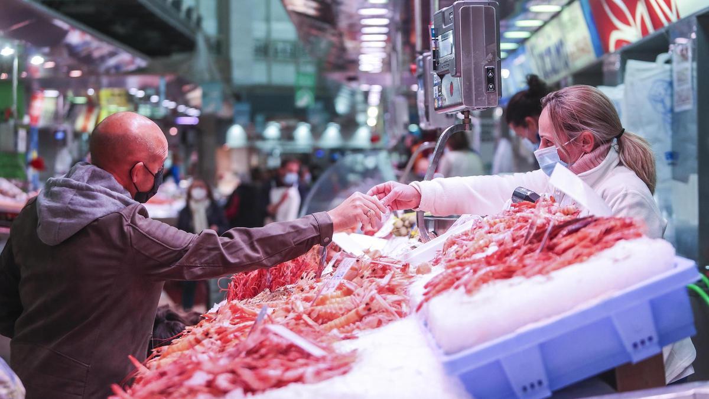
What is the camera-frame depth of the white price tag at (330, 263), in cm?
243.4
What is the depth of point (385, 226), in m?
3.568
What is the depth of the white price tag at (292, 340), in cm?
150.0
